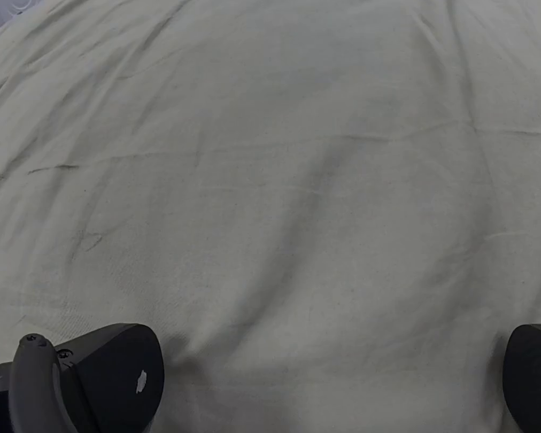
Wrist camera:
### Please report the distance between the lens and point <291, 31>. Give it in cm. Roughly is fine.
17cm from the camera.

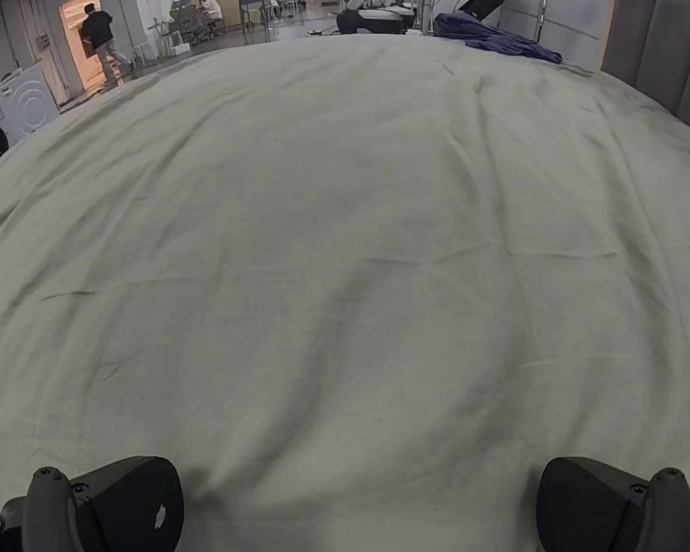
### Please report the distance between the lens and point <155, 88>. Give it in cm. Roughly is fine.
43cm from the camera.

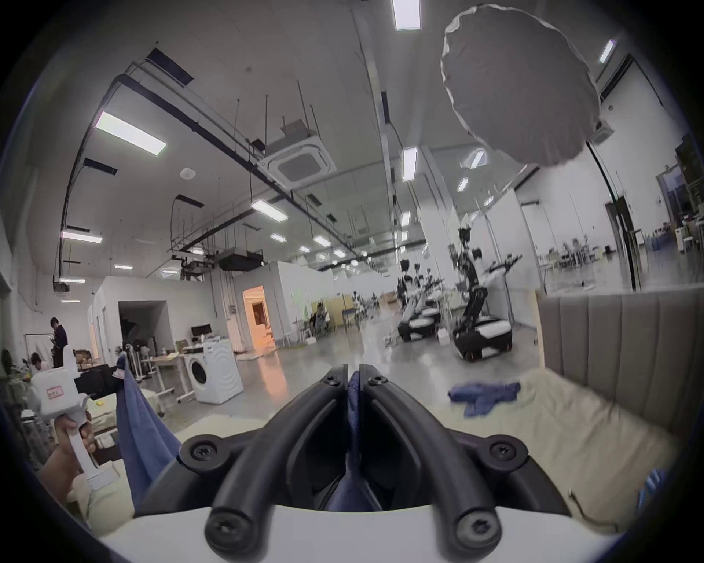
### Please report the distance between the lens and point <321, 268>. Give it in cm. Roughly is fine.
837cm from the camera.

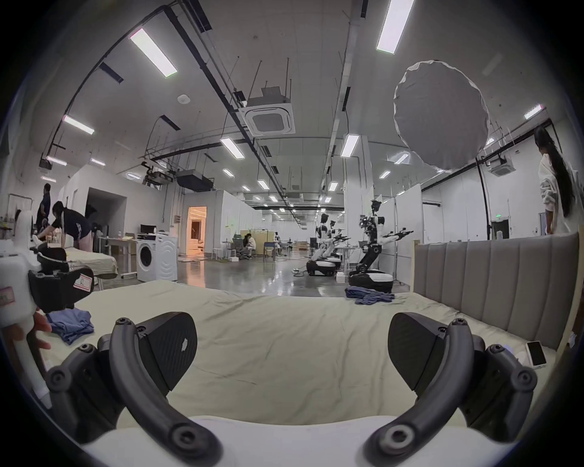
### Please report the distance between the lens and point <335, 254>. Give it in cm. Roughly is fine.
522cm from the camera.

